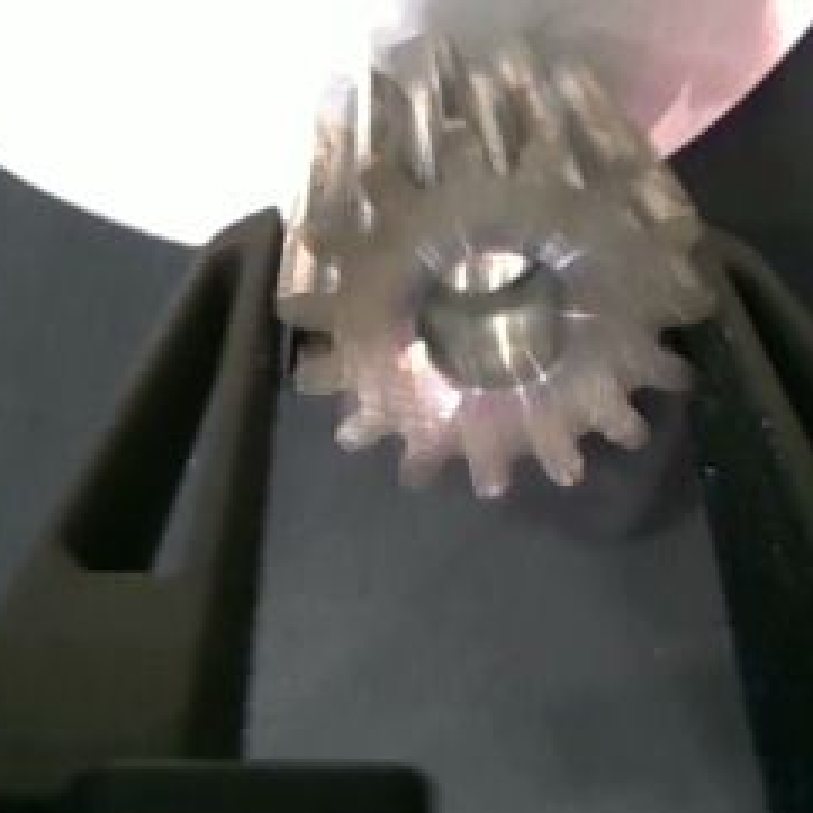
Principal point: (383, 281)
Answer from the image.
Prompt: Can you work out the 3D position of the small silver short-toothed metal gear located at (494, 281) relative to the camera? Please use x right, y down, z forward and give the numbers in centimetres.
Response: (1.1, 0.0, 11.1)

